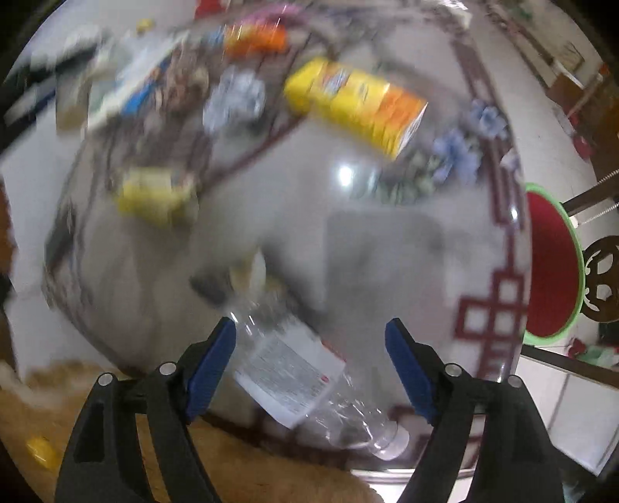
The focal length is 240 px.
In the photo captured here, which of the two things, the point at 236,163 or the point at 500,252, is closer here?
the point at 500,252

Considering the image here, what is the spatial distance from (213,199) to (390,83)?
23.5 cm

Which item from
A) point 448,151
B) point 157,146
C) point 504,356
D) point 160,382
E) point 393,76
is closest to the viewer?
point 160,382

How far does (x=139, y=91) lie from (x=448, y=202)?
0.541 metres

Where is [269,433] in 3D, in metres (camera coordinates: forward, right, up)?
(0.171, -0.036, -0.156)

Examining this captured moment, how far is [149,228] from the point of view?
227 mm

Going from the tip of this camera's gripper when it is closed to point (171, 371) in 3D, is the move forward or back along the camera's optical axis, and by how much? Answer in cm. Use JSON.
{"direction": "back", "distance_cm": 6.3}

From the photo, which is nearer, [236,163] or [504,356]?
[504,356]

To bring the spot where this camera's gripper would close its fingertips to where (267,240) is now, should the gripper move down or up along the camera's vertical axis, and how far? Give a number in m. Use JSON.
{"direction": "up", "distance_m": 0.053}

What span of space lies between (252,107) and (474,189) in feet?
0.728

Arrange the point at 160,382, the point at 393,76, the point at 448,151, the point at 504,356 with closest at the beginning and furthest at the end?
the point at 160,382 < the point at 504,356 < the point at 448,151 < the point at 393,76

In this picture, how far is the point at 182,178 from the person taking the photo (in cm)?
20.0

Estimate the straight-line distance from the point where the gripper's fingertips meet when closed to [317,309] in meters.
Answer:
0.052

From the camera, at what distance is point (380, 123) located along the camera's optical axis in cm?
16.1

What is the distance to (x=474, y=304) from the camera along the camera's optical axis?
0.517 feet

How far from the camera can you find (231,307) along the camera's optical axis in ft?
0.633

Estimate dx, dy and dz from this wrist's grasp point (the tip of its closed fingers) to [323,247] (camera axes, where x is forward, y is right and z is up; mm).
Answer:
(59, 10, 47)

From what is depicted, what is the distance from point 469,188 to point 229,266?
227 millimetres

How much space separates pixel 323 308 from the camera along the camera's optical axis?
7.09 inches

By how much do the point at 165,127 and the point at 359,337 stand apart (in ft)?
1.189

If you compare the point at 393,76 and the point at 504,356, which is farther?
the point at 393,76

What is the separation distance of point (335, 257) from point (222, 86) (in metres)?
0.196

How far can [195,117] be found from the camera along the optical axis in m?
0.245

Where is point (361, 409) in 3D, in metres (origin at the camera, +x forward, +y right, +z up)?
(0.161, 0.042, -0.120)

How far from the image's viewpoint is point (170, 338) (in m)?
0.200

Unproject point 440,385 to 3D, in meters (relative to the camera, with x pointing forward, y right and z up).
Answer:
(0.064, 0.044, -0.042)

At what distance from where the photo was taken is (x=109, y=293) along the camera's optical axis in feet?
0.749
